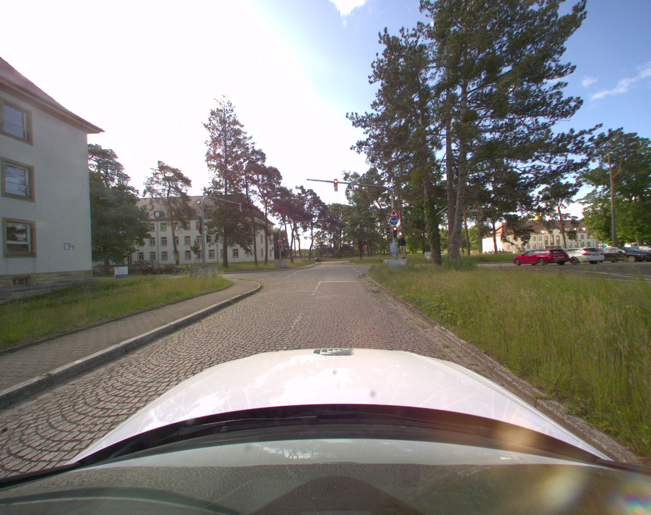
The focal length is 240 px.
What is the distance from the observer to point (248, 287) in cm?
1335

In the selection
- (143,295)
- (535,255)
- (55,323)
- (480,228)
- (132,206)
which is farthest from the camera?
(480,228)

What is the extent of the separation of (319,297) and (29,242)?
22888mm

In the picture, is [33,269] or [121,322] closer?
[121,322]

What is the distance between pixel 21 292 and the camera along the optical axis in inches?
577

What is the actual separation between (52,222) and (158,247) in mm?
48803

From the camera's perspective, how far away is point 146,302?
306 inches

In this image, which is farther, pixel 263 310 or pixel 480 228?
pixel 480 228

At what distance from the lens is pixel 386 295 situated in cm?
975

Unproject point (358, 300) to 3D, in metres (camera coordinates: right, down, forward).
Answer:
(0.98, 1.50, 8.31)

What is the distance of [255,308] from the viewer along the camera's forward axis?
25.1 ft

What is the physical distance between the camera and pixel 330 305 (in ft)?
24.6

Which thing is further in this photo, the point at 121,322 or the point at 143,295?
the point at 143,295

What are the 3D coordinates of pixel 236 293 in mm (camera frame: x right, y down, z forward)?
(-4145, 1631, 10853)

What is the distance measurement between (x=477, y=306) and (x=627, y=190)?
88.1 m

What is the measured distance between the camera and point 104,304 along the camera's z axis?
753cm

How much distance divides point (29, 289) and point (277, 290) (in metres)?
16.2

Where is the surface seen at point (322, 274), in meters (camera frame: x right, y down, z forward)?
(-0.66, 1.53, 20.74)

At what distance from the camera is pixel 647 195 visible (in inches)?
2170

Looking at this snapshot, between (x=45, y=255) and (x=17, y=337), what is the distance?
17170 mm

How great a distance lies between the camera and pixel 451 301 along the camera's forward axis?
5680mm

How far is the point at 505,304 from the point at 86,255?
2589 cm

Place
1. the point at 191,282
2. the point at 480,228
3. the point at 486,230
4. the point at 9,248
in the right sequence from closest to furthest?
the point at 191,282 < the point at 9,248 < the point at 480,228 < the point at 486,230
